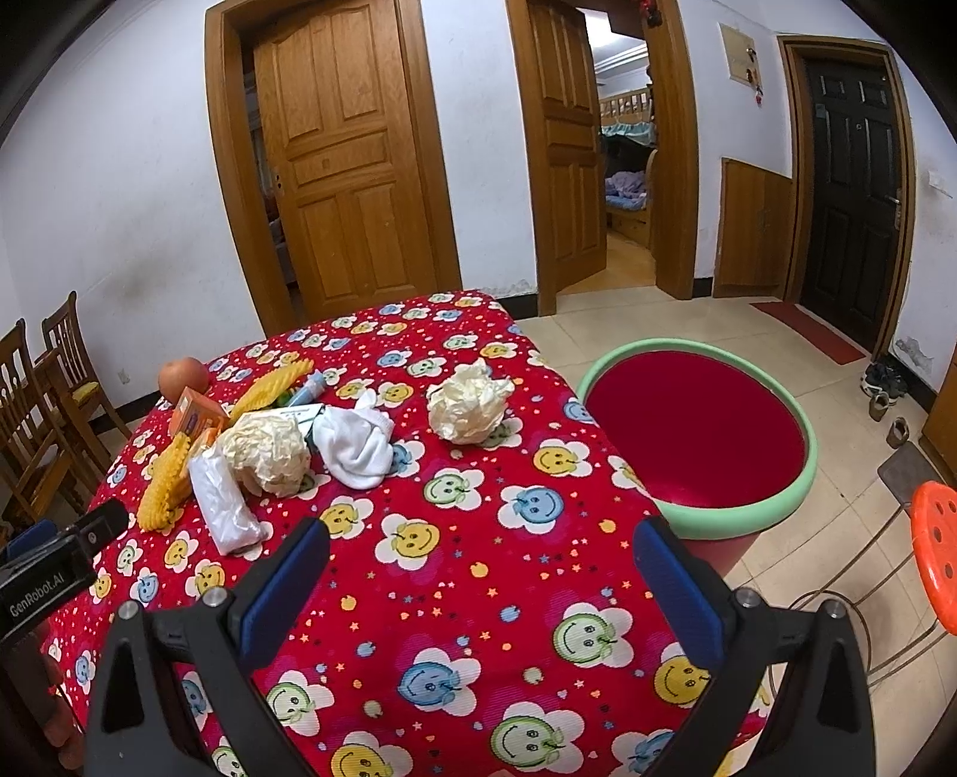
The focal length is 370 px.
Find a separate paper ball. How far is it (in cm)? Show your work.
Position in the image: (469, 400)
Edges: (437, 434), (492, 379)
Apparent size = √((492 − 437)² + (434 − 379)²) = 78 px
Physical size ≈ 5.3 cm
Distance from the camera = focal length × physical size ÷ apparent size = 370 × 5.3 ÷ 78 = 25.1 cm
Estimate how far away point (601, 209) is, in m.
2.06
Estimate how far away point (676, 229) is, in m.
1.66
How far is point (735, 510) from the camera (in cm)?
19.7
